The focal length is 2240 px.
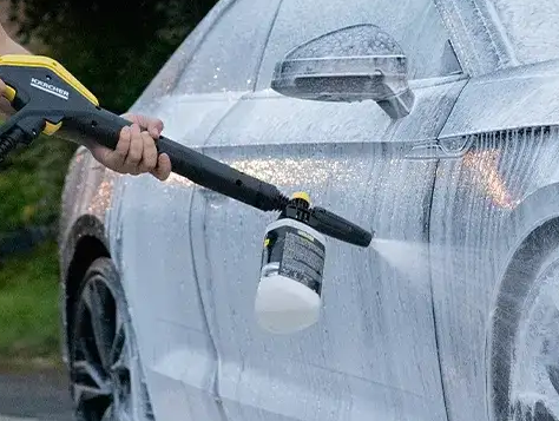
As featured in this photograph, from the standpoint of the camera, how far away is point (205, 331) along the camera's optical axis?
5785 millimetres

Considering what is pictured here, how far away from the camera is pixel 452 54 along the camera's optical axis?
4.84 meters

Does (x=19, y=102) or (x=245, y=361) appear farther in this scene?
(x=245, y=361)

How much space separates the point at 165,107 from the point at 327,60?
72.8 inches

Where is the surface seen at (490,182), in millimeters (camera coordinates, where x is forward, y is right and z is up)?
(4320, 404, 55)

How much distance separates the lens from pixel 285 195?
4842mm

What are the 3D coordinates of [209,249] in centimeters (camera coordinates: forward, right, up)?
(566, -18, -10)

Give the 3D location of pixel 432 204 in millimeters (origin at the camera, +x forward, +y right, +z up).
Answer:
(4565, 310, 12)

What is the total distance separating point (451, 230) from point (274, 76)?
58cm

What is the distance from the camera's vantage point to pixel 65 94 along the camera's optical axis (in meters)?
4.34

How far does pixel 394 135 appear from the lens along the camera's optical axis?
15.8ft

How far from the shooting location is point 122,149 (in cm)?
441

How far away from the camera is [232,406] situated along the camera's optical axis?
5615 millimetres

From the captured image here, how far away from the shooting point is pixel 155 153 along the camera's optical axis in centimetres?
445

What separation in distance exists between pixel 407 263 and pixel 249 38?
1536 millimetres

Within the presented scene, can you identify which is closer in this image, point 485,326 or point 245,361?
point 485,326

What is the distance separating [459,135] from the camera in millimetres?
4519

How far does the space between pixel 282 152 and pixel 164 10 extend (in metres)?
7.57

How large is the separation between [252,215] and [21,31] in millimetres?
8885

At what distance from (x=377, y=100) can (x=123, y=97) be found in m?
8.26
